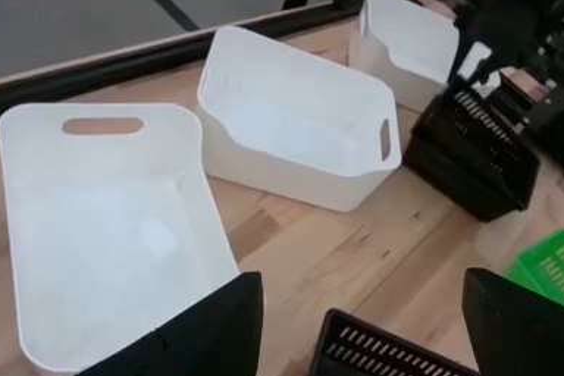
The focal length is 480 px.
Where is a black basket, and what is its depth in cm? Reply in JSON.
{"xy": [469, 154], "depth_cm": 54.8}
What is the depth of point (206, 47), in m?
0.55
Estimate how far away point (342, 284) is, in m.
0.45
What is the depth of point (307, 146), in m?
0.54
